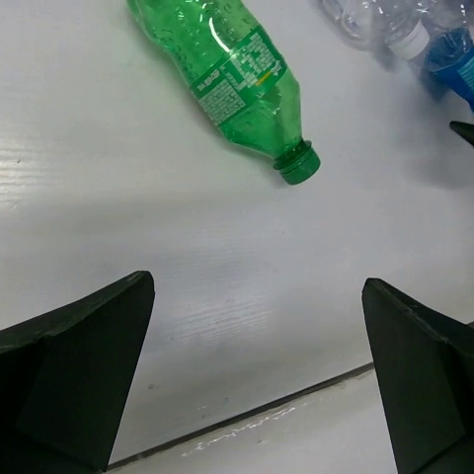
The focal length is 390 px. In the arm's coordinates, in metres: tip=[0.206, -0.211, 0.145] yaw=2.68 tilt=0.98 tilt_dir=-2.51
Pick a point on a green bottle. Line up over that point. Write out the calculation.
Green bottle: at (232, 74)
Going straight down, the gripper lands at: (152, 255)
Gap right in the picture ~ 0.028 m
Gap up in the picture ~ 0.107 m
Picture right, in the arm's axes = (cos(yaw), sin(yaw)) = (cos(2.68), sin(2.68)) = (-0.895, 0.445)
Picture up, in the arm's axes = (-sin(yaw), cos(yaw)) = (-0.445, -0.895)
Move = gap right * picture right + gap up * picture up = 0.028 * (-0.895, 0.445) + 0.107 * (-0.445, -0.895) = (-0.073, -0.083) m
Goal = tip + move = (0.206, -0.211) + (-0.073, -0.083) = (0.133, -0.294) m
Length of the move = sqrt((-0.073)**2 + (-0.083)**2) = 0.111 m
Already lined up (within 0.02 m)? 0.111 >= 0.02, so no
